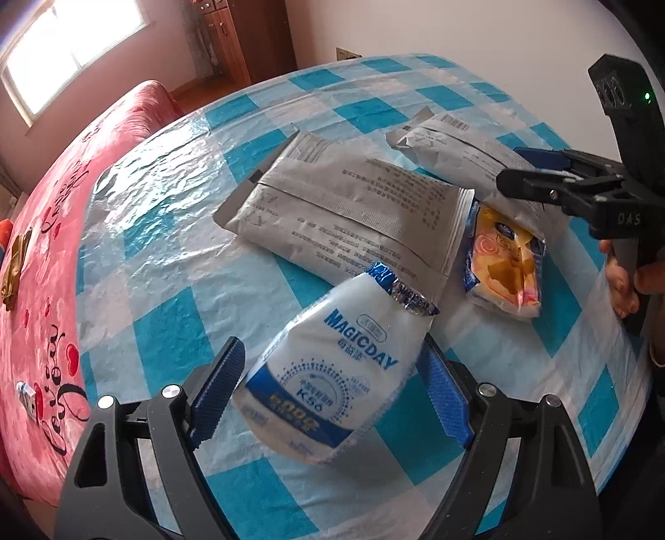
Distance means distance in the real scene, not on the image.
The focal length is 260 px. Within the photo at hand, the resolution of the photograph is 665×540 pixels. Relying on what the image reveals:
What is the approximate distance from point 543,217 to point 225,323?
0.22 metres

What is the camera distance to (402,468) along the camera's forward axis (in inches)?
3.80

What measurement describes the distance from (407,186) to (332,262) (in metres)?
0.06

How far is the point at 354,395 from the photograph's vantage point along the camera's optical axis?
0.288 ft

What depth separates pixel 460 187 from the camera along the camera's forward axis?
143mm

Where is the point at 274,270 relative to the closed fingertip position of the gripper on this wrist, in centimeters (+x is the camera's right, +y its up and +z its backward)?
(-3.1, 3.5, -1.6)

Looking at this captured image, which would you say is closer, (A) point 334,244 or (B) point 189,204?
(A) point 334,244

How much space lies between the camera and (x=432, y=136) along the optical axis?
0.15 m

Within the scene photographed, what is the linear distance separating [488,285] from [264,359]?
0.389ft

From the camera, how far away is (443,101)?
222 millimetres

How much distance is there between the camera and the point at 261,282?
0.472ft

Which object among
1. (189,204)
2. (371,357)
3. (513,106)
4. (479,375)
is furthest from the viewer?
(513,106)

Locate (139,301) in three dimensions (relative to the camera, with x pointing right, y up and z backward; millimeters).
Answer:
(-134, -21, -143)

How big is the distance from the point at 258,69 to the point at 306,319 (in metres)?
1.60

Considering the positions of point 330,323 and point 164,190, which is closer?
point 330,323

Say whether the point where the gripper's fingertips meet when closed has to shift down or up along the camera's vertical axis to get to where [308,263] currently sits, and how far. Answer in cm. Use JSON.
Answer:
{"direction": "up", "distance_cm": 3.9}

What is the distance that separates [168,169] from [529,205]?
304mm

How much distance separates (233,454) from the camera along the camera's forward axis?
4.06 inches

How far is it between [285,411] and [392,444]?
0.06 metres

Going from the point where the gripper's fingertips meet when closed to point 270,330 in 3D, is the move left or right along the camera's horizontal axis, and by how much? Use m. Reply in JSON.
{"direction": "left", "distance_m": 0.031}

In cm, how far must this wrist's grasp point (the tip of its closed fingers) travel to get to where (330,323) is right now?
3.9

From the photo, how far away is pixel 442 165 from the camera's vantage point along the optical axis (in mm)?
145

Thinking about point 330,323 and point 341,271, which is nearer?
point 330,323

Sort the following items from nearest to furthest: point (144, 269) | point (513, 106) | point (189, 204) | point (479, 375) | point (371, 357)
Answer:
point (371, 357) → point (479, 375) → point (144, 269) → point (189, 204) → point (513, 106)

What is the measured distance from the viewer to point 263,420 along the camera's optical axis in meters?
0.09

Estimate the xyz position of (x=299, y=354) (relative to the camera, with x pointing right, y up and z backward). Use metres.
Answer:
(-0.011, -0.031, -0.092)

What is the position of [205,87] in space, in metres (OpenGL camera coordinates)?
(-1.070, 1.594, -1.580)
